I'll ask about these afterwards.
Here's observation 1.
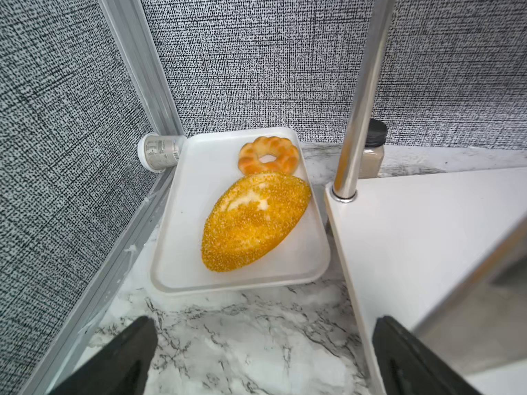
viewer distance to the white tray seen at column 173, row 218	33.4 centimetres
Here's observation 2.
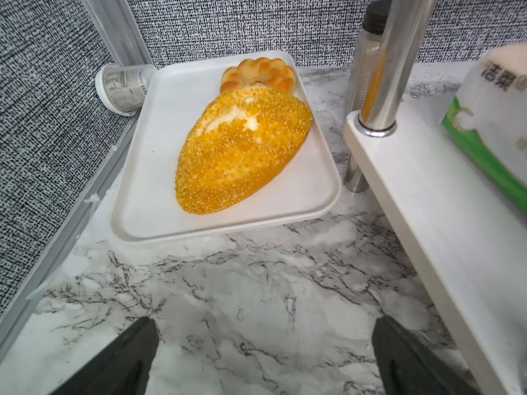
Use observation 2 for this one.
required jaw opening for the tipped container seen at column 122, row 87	7.4 centimetres
